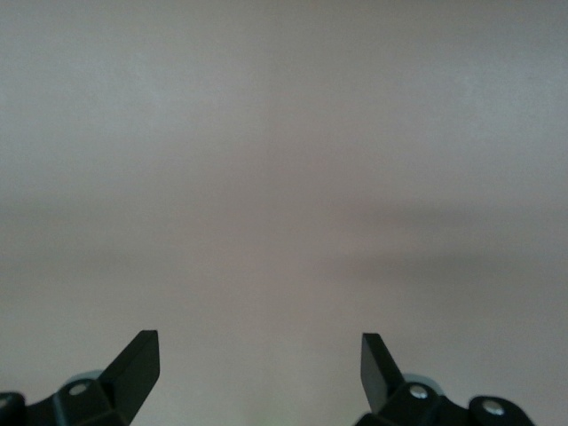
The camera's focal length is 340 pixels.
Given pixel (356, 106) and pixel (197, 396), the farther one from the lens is pixel (197, 396).
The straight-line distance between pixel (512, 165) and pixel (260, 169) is 15.4 inches.
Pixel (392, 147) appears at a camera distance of 20.7 inches.
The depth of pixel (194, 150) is 21.1 inches.
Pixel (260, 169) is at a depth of 21.2 inches.
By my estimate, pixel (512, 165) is 20.7 inches from the camera.
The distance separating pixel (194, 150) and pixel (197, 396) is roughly 17.7 inches.
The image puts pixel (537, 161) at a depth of 20.6 inches.
